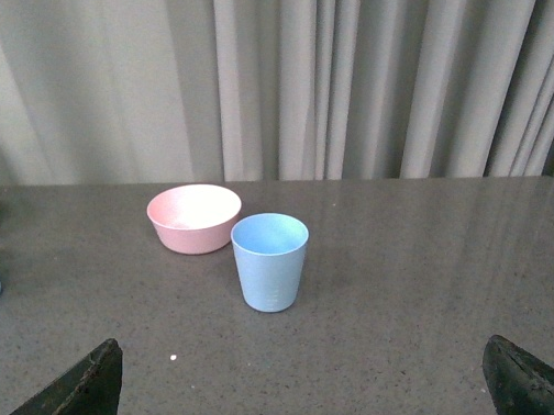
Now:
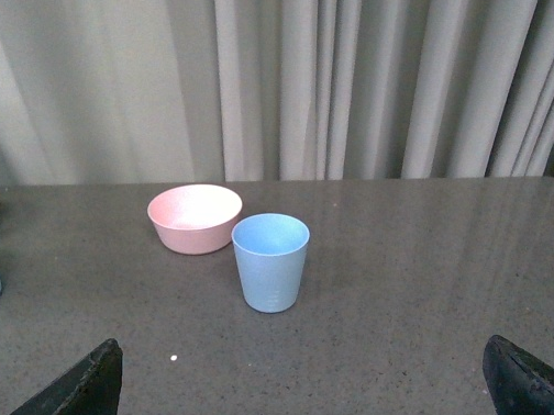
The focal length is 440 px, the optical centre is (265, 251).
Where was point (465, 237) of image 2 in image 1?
[464, 236]
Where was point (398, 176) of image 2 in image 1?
[397, 175]
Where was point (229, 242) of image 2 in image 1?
[228, 241]
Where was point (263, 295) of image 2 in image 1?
[262, 295]
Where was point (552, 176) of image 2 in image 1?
[550, 175]
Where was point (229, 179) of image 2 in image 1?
[228, 179]
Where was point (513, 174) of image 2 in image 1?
[512, 173]
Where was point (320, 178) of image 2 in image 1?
[319, 178]
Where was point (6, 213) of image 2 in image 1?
[5, 213]
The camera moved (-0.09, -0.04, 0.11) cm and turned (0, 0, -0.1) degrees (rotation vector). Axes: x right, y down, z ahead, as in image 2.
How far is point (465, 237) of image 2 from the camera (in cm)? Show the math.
In image 1: (464, 236)
Lens distortion: small
Without the rotation = (464, 236) rotated by (0, 0, 0.1) degrees = (464, 236)
Shift in x = 464 - 465 = -1 px, too small to triangulate
Depth ≈ 57.6 cm
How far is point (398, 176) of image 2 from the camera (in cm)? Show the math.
In image 1: (397, 175)
Lens distortion: small
Without the rotation = (397, 175) rotated by (0, 0, 0.1) degrees = (397, 175)
Shift in x = 397 - 398 = -1 px, too small to triangulate
Depth ≈ 76.7 cm
